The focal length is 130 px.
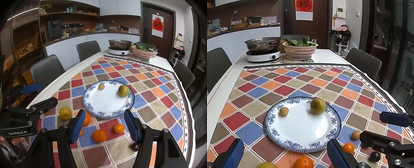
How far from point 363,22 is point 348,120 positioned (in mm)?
1903

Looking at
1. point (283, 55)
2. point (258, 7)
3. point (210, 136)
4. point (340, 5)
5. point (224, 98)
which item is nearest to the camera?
point (210, 136)

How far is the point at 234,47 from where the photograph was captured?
1690 mm

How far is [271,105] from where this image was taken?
1.333 feet

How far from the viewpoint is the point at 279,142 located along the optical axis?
263 mm

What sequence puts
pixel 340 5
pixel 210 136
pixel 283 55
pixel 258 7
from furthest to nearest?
pixel 340 5 > pixel 258 7 > pixel 283 55 > pixel 210 136

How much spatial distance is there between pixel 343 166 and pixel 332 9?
8.379 ft

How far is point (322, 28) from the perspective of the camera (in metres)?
2.40

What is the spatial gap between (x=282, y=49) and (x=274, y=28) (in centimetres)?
110.5

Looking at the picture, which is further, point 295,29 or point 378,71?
point 295,29

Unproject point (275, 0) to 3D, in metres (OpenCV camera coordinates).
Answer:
(-0.494, -1.472, 1.773)

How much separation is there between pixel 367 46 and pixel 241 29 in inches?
78.52

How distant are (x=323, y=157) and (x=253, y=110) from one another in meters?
0.26

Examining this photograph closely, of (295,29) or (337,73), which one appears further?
(295,29)

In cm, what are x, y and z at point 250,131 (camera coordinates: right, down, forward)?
(-16.0, 12.6, 29.2)

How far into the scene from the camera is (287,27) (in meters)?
2.23

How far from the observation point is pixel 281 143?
263mm

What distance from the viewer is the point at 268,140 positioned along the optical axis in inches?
10.92

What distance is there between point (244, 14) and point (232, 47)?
633 millimetres

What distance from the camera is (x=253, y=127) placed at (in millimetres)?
306

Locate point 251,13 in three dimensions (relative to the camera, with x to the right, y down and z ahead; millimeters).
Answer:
(-910, -1270, 1751)

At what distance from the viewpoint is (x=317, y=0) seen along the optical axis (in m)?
2.12

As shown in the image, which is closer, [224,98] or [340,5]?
[224,98]
